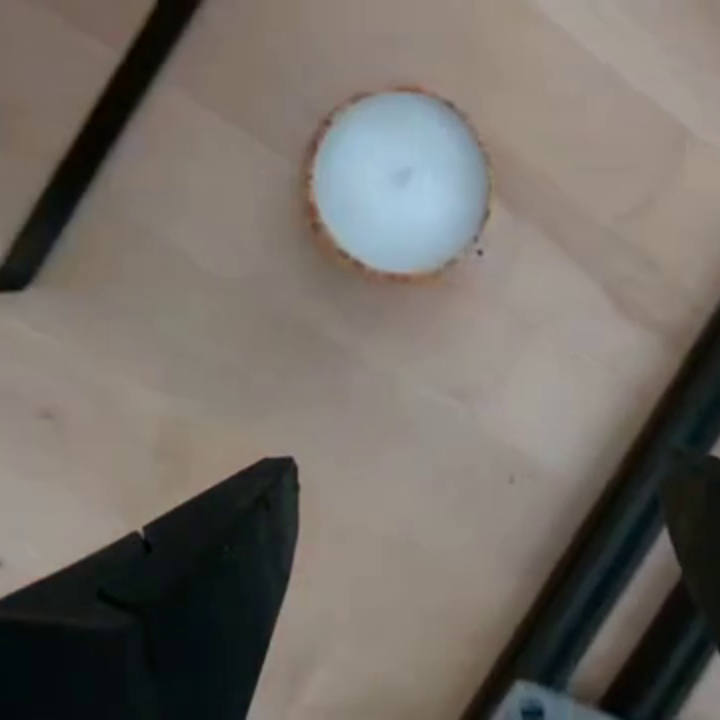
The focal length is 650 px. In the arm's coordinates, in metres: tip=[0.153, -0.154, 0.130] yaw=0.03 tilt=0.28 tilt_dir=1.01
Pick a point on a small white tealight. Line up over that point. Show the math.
Small white tealight: pixel (399, 183)
Spot straight below the gripper: (387, 363)
Error right in the image ≈ 0.000 m
Error up in the image ≈ 0.063 m
Image right, in the arm's axes = (cos(yaw), sin(yaw)) = (cos(0.03), sin(0.03)) = (1.000, 0.030)
Image up, in the arm's axes = (-sin(yaw), cos(yaw)) = (-0.030, 1.000)
Move = error right × image right + error up × image up = 0.000 × (1.000, 0.030) + 0.063 × (-0.030, 1.000) = (-0.002, 0.063) m
Goal = tip + move = (0.153, -0.154) + (-0.002, 0.063) = (0.151, -0.091) m
Length of the move = √((-0.002)² + 0.063²) = 0.063 m
Lined up before the move (within 0.02 m)? 0.063 ≥ 0.02, so no
